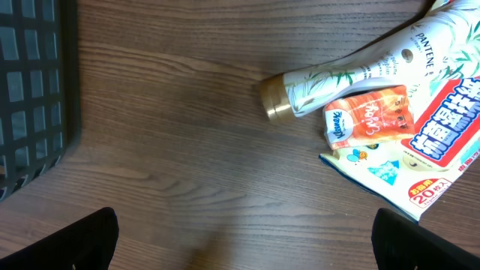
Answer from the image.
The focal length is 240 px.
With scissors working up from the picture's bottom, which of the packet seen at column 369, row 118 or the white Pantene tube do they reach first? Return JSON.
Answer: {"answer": "the packet"}
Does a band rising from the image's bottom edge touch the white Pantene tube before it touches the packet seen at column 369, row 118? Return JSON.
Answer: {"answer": "no"}
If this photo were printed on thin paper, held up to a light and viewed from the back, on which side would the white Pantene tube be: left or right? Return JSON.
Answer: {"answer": "left"}
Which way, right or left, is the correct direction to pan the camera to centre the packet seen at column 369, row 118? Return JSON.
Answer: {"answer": "right"}
